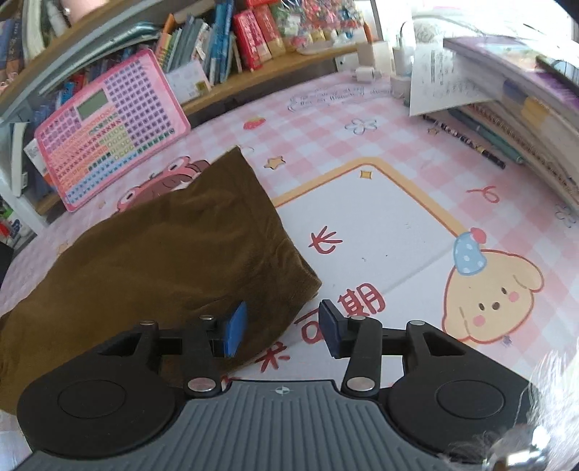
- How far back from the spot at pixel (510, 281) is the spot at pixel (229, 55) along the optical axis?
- 32.9 centimetres
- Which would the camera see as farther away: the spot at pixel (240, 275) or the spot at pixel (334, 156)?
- the spot at pixel (334, 156)
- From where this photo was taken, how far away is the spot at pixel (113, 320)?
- 20.6 centimetres
